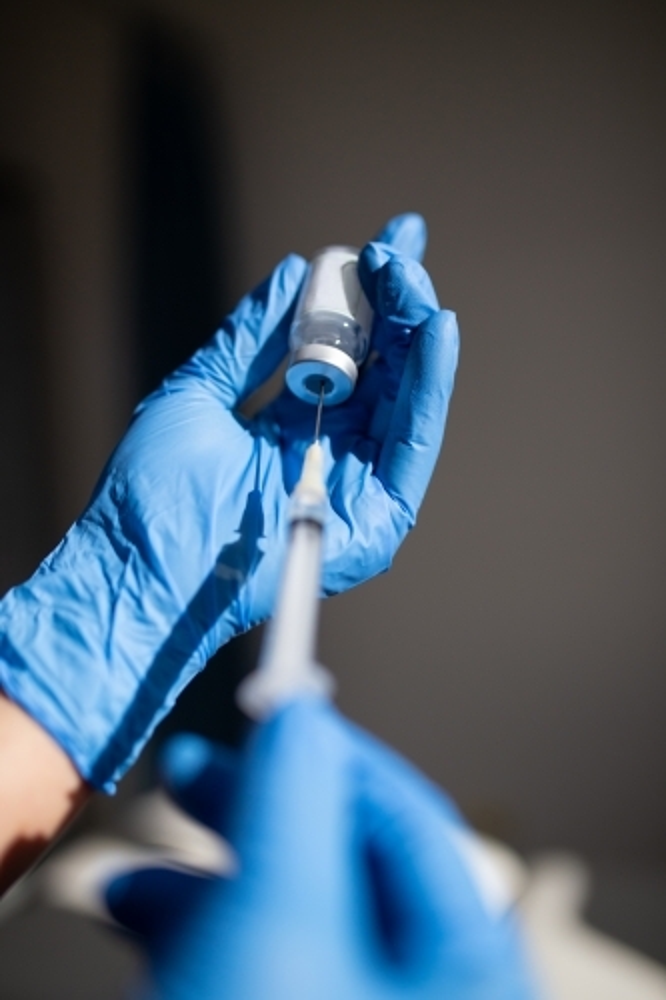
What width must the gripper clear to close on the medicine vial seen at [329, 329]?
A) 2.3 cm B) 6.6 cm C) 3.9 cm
A
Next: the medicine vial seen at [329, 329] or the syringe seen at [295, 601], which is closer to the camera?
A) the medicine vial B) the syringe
B
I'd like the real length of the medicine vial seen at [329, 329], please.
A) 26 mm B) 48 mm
B
